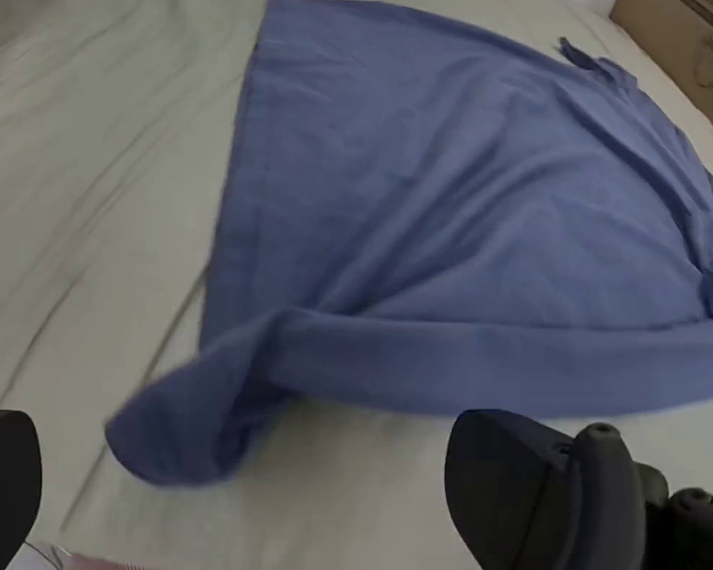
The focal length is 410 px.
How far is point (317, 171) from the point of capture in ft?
0.82

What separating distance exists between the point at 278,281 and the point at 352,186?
0.09 metres

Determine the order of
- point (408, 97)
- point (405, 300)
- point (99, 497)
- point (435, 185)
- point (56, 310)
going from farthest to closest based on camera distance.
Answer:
1. point (408, 97)
2. point (435, 185)
3. point (405, 300)
4. point (56, 310)
5. point (99, 497)

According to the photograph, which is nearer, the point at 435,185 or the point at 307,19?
the point at 435,185

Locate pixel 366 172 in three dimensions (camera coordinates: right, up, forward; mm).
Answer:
(8, 72, 261)

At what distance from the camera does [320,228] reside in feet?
0.74

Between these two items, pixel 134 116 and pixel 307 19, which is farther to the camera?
pixel 307 19

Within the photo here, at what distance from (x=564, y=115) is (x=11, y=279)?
48.7 cm

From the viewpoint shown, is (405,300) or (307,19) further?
(307,19)

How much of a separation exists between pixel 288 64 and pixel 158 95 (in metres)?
0.12

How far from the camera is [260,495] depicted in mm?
150

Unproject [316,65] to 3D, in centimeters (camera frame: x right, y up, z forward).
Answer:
(-2.7, 18.6, 31.9)

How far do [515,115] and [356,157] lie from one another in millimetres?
195

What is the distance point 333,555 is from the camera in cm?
14.6

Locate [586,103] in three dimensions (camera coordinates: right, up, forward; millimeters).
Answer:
(286, 196, 424)

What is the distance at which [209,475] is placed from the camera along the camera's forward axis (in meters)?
0.14

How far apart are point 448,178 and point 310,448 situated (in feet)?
0.65

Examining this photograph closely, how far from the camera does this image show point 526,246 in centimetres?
26.3

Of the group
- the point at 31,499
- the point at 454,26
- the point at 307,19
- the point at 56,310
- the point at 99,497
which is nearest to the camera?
the point at 31,499

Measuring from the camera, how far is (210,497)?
0.14 m

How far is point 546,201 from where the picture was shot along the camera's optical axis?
0.988 feet

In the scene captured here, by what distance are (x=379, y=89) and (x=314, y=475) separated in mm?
290

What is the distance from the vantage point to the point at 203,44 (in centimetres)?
30.2
